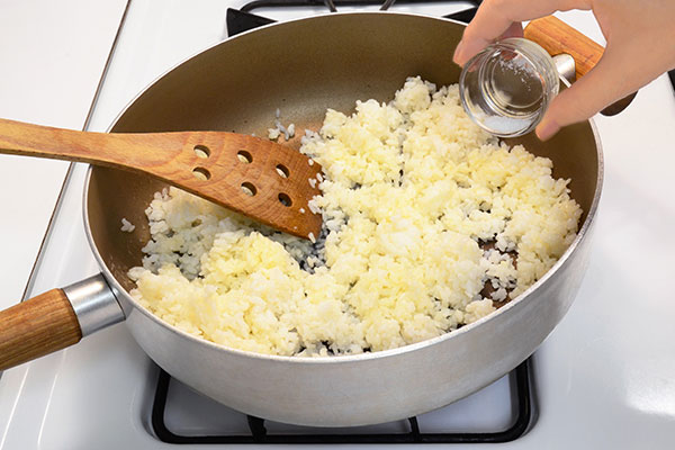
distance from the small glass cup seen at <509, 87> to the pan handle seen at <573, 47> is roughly 1.7 in
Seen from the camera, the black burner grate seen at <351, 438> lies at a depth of 22.4 in.
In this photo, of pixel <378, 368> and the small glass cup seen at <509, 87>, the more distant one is the small glass cup seen at <509, 87>.
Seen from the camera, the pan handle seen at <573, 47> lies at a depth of 24.6 in.
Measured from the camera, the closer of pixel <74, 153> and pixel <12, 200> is pixel <74, 153>.
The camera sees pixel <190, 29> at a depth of 29.6 in.
